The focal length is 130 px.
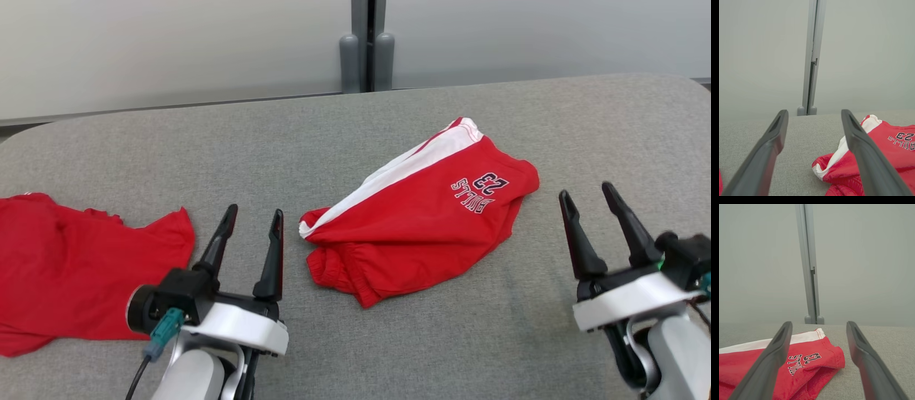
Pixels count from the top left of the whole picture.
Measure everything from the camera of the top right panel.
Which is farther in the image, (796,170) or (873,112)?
(873,112)

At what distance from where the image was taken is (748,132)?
1.023 ft

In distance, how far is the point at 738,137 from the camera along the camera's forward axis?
293 mm

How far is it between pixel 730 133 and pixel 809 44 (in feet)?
1.59

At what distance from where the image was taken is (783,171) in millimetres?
220

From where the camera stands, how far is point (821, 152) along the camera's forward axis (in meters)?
0.27

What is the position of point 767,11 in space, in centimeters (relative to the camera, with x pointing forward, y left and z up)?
(51.8, 19.2, 33.4)

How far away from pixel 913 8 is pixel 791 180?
0.94 meters

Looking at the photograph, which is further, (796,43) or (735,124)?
(796,43)

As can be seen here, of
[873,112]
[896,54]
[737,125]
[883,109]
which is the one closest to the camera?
[737,125]

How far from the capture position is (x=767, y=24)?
537 millimetres

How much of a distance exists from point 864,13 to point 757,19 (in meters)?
0.47

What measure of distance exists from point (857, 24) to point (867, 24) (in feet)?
0.19

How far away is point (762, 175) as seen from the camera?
5.9 centimetres

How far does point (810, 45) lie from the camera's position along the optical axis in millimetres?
622

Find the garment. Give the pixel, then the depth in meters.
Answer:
(901, 152), 0.242 meters

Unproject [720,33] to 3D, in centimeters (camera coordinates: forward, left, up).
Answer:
(50.0, 36.5, 24.4)

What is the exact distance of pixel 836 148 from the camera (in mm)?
285
